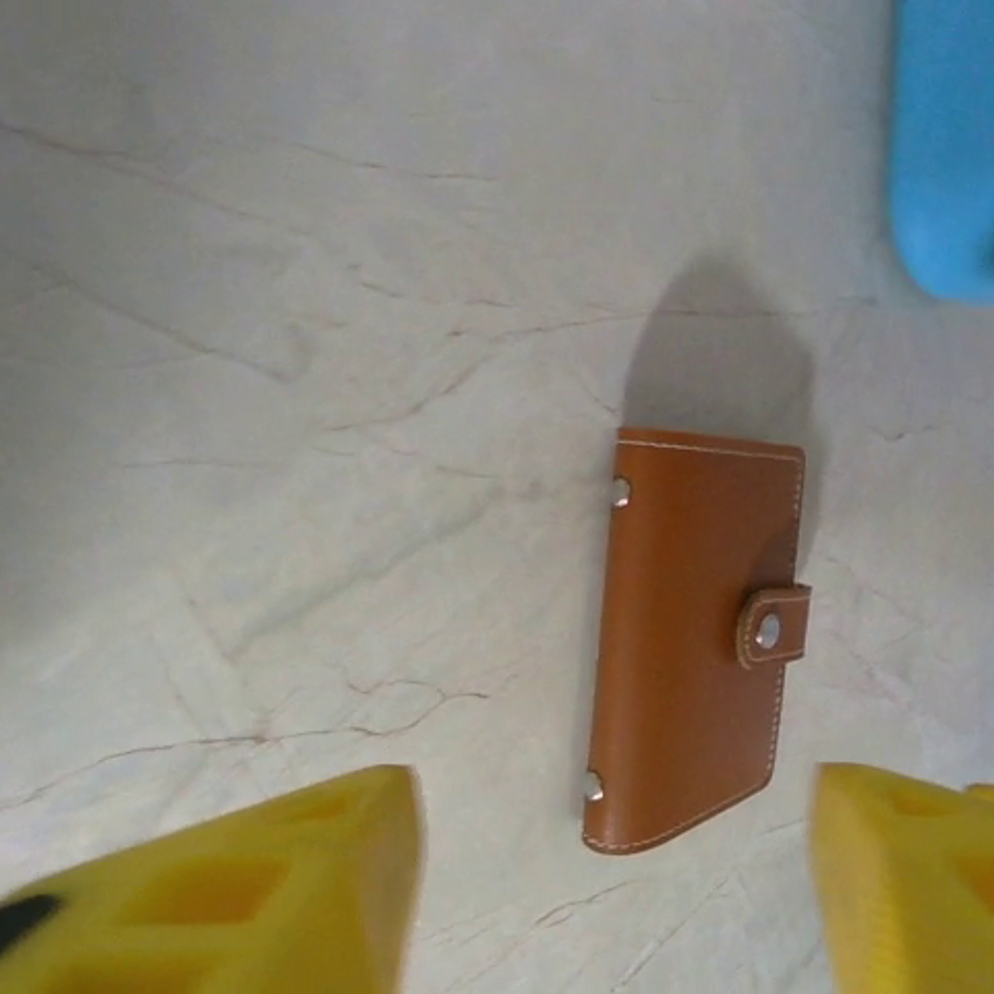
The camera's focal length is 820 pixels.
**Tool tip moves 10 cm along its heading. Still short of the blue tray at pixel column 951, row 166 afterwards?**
yep

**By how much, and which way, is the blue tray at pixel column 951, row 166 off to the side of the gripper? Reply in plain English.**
Roughly 10.9 cm to the right for the blue tray at pixel column 951, row 166.

